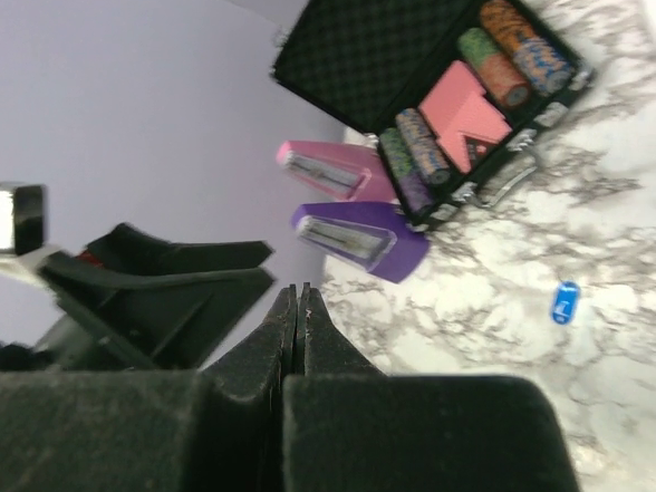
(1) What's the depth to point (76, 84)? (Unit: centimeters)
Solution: 68.1 cm.
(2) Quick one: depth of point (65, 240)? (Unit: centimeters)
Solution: 67.8 cm.
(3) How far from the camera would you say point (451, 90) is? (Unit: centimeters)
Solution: 65.1 cm.
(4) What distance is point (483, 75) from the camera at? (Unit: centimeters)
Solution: 59.1 cm.
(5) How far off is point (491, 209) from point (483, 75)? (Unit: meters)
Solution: 0.181 m.
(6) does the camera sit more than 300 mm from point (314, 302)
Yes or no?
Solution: No.
